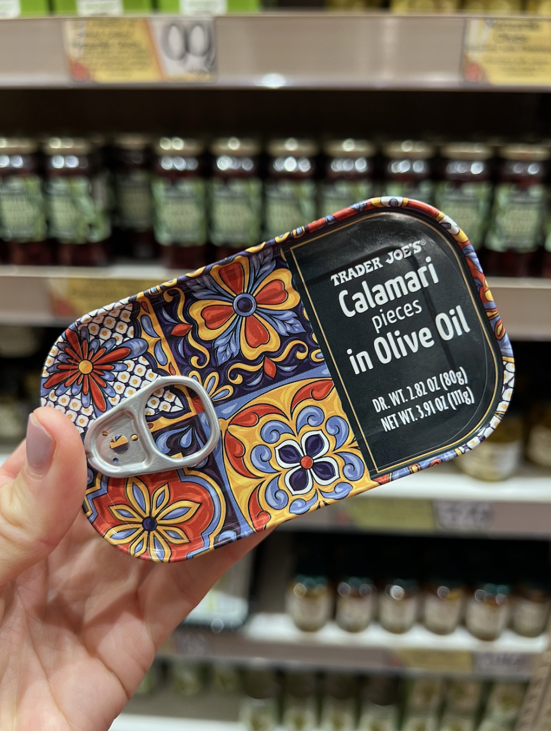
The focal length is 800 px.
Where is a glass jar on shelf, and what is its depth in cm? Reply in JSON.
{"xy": [179, 202], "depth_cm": 81.6}
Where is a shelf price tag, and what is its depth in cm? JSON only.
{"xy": [140, 50], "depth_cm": 74.3}
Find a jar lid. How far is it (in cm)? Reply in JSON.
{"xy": [348, 147], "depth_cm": 79.0}
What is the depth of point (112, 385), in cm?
58.9
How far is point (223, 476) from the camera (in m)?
0.60
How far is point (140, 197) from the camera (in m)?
0.87
